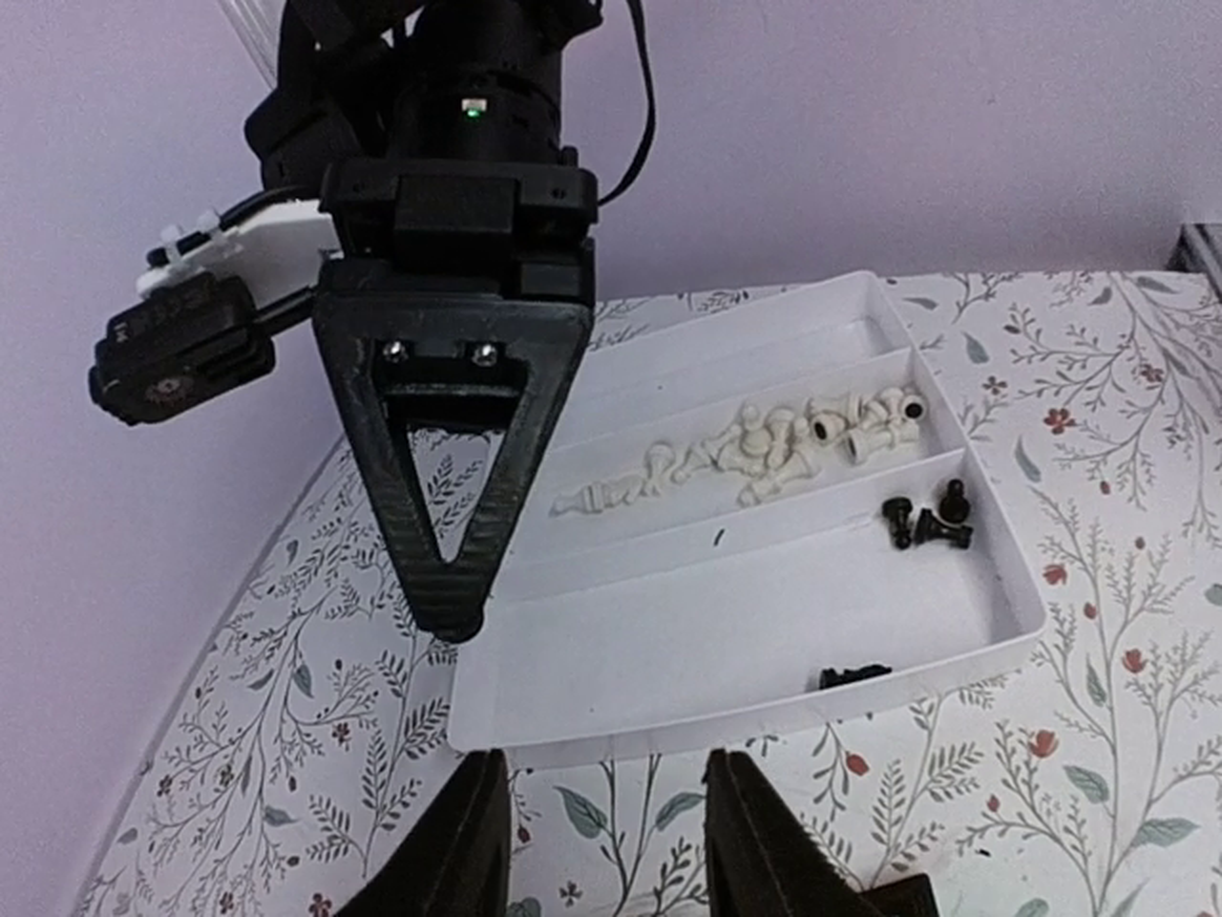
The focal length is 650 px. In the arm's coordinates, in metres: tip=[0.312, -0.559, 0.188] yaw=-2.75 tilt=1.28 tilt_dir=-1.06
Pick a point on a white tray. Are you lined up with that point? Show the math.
White tray: at (673, 621)
Going straight down, the gripper lands at: (776, 892)
Gap right in the image ≈ -0.035 m
Gap up in the image ≈ 0.137 m
Image right, in the arm's axes = (cos(yaw), sin(yaw)) = (cos(-2.75), sin(-2.75)) = (-0.924, -0.382)
Image up, in the arm's axes = (-sin(yaw), cos(yaw)) = (0.382, -0.924)
Move = gap right × image right + gap up × image up = -0.035 × (-0.924, -0.382) + 0.137 × (0.382, -0.924) = (0.085, -0.113) m
Goal = tip + move = (0.312, -0.559) + (0.085, -0.113) = (0.397, -0.672) m
Length of the move = √(0.085² + (-0.113)²) = 0.141 m
Lined up (within 0.02 m)? 0.141 ≥ 0.02, so no
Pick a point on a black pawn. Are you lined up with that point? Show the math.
Black pawn: at (951, 507)
Going straight down, the gripper lands at: (776, 892)
Gap right in the image ≈ 0.114 m
Gap up in the image ≈ 0.154 m
Image right, in the arm's axes = (cos(yaw), sin(yaw)) = (cos(-2.75), sin(-2.75)) = (-0.924, -0.382)
Image up, in the arm's axes = (-sin(yaw), cos(yaw)) = (0.382, -0.924)
Move = gap right × image right + gap up × image up = 0.114 × (-0.924, -0.382) + 0.154 × (0.382, -0.924) = (-0.047, -0.186) m
Goal = tip + move = (0.312, -0.559) + (-0.047, -0.186) = (0.265, -0.745) m
Length of the move = √((-0.047)² + (-0.186)²) = 0.192 m
Lined up (within 0.02 m)? 0.192 ≥ 0.02, so no
